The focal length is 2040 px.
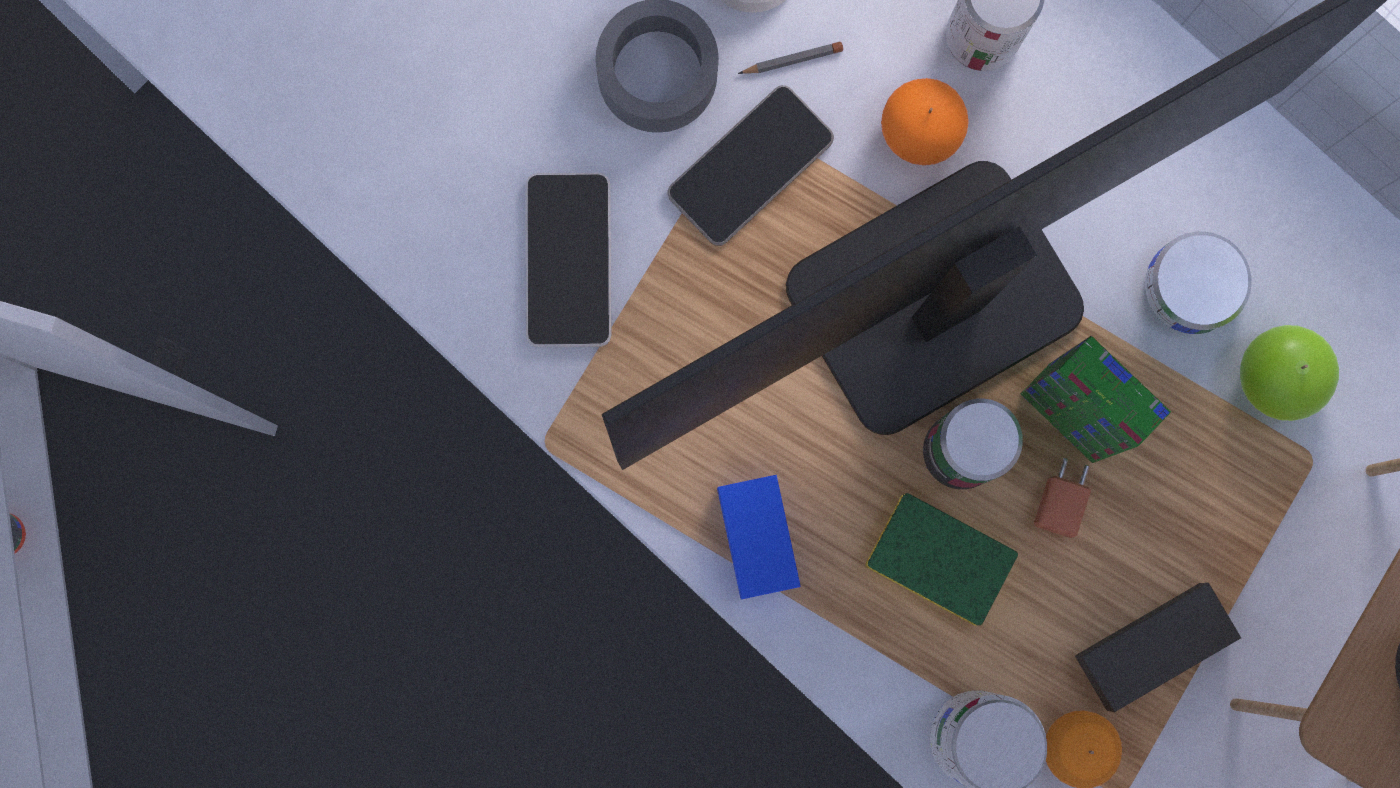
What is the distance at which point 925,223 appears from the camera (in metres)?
1.76

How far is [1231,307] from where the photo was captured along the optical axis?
173.3 cm

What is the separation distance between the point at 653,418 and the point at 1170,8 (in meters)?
0.83

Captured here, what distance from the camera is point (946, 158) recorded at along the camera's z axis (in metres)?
1.74

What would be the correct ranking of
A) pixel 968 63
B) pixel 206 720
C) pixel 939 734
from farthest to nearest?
pixel 206 720 → pixel 968 63 → pixel 939 734

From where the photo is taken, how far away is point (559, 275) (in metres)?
1.75

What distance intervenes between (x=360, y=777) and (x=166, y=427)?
1.686 ft

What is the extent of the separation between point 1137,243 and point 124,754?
4.897 feet

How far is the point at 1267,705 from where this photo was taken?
1627mm

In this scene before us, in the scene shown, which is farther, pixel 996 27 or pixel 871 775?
pixel 871 775

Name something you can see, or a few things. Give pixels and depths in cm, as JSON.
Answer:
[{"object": "can", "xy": [973, 444], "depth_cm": 162.7}, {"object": "box", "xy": [1095, 401], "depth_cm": 157.9}]

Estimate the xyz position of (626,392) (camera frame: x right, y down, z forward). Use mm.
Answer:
(-63, -1, 1750)

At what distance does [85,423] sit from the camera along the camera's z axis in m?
2.63

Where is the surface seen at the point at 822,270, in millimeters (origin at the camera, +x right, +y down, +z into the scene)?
(105, -106, 1754)

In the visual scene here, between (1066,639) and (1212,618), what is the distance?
0.401 ft

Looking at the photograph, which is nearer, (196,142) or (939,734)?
(939,734)

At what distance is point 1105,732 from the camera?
5.486 feet

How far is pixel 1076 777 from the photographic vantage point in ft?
5.48
